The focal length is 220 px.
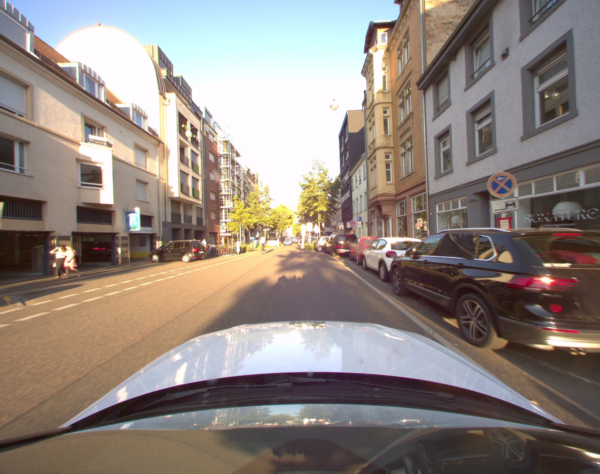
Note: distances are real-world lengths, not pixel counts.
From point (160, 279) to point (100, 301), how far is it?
3490mm

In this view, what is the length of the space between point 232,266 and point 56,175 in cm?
1033

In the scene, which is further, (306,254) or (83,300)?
(306,254)

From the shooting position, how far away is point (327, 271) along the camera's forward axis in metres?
9.79

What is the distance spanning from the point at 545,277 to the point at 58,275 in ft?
55.3

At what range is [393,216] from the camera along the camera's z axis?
17407 millimetres

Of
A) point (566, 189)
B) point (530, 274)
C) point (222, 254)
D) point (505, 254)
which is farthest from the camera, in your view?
point (222, 254)

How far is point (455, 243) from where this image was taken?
150 inches

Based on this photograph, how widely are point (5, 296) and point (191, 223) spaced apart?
19012 mm

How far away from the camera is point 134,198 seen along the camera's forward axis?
1734cm

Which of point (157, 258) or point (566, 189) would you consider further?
point (157, 258)

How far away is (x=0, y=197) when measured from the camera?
9.83 metres

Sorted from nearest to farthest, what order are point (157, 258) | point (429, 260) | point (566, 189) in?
point (429, 260) < point (566, 189) < point (157, 258)

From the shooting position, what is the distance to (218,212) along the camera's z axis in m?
33.8

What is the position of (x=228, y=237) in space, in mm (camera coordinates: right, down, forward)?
(-12803, 339, 37866)

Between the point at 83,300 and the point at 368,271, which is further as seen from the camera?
the point at 368,271

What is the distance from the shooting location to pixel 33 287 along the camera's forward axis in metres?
9.06

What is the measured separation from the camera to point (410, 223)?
14897mm

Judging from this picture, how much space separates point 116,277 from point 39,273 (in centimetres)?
480

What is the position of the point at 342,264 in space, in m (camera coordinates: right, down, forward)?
(2.03, 1.54, 12.04)

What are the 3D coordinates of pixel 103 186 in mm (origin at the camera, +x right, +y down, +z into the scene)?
(-12596, -3064, 14092)

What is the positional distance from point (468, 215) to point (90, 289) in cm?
1514

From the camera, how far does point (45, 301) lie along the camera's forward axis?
22.1 feet
